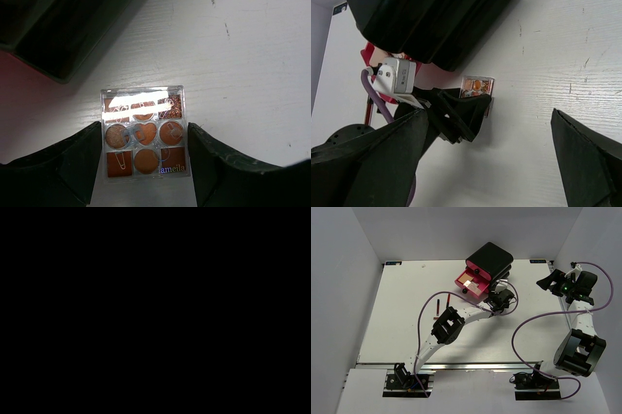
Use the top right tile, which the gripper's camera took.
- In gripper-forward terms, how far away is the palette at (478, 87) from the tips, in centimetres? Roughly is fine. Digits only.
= 19
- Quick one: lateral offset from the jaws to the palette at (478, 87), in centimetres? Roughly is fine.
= left by 3
